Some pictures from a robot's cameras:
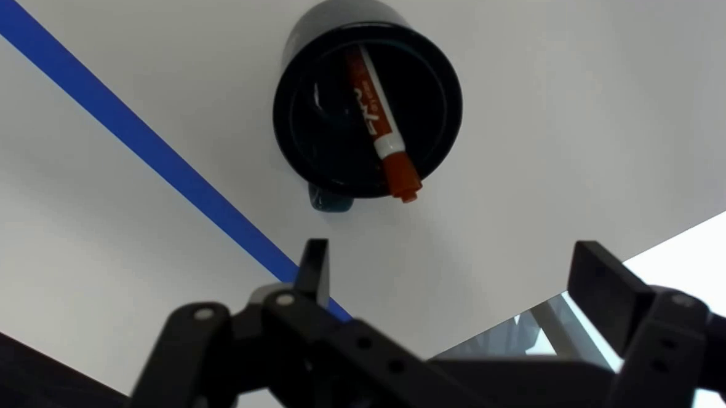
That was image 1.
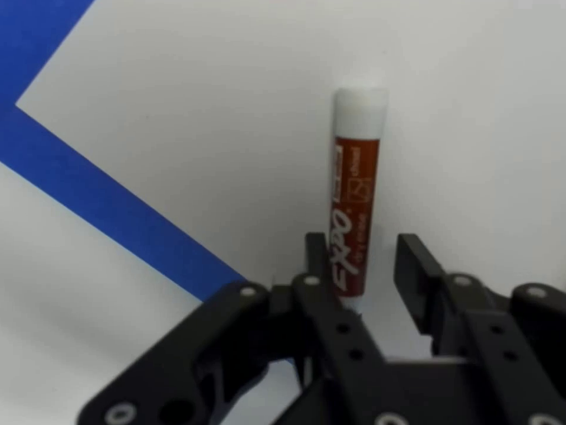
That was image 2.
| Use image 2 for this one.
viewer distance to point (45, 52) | 5.9 inches |
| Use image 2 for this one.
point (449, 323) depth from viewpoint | 4.5 inches |
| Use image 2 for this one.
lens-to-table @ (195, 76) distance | 6.2 inches |
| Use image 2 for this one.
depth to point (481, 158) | 7.1 inches |
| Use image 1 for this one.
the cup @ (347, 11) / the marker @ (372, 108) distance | 2.1 inches |
